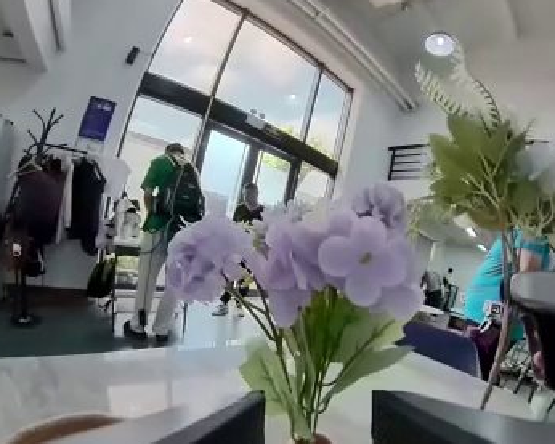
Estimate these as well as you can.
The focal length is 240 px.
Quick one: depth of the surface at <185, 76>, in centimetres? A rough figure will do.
299cm

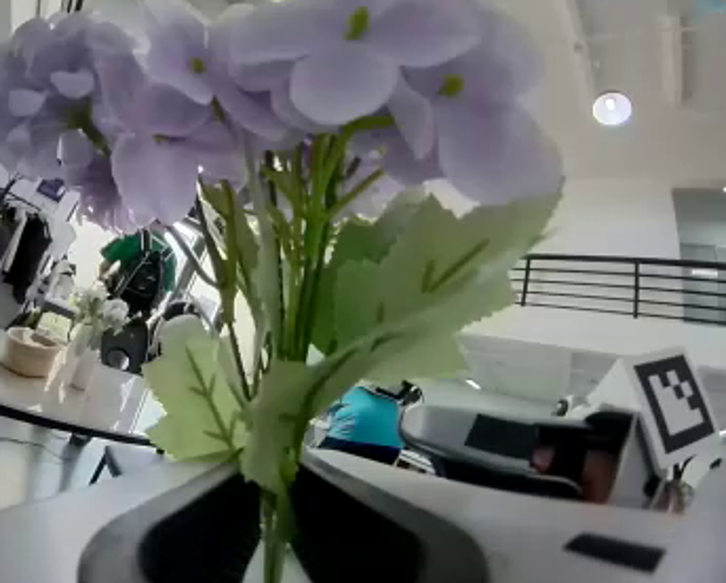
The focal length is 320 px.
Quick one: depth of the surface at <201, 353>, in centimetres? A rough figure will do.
10cm

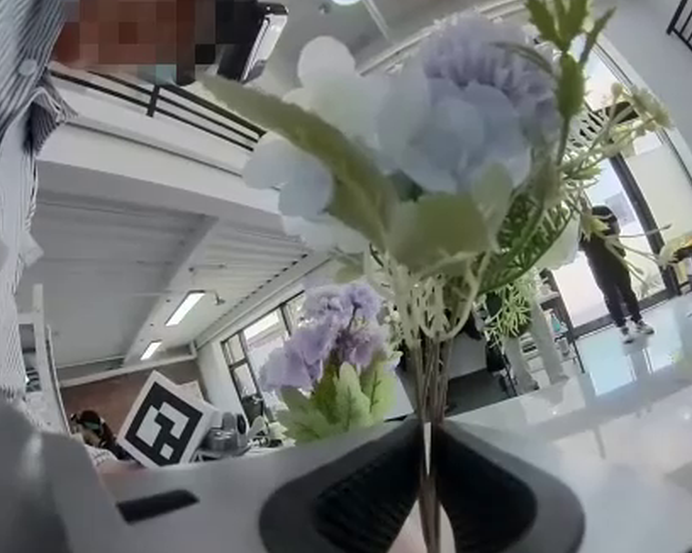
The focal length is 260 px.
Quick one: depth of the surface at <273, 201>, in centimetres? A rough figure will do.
251cm

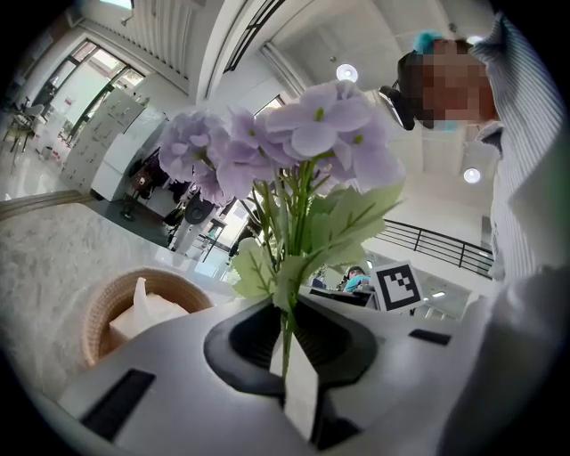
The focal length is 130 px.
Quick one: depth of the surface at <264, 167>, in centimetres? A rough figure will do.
9cm

